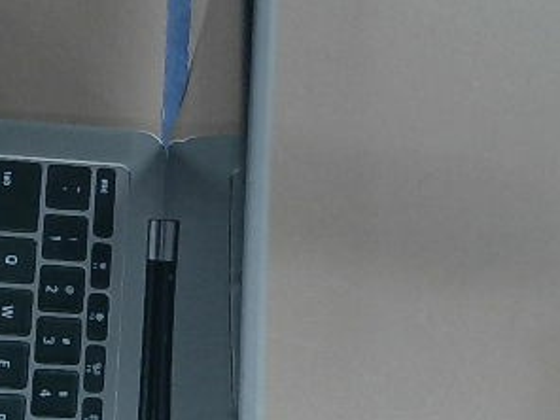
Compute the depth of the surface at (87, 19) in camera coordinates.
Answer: Looks like 346 millimeters.
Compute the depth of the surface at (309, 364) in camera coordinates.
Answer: Looks like 353 millimeters.
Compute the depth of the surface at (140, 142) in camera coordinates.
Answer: Looks like 342 millimeters.
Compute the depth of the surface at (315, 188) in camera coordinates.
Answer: Looks like 365 millimeters.
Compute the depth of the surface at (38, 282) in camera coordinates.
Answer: Looks like 319 millimeters.
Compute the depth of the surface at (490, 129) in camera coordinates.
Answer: Looks like 395 millimeters.
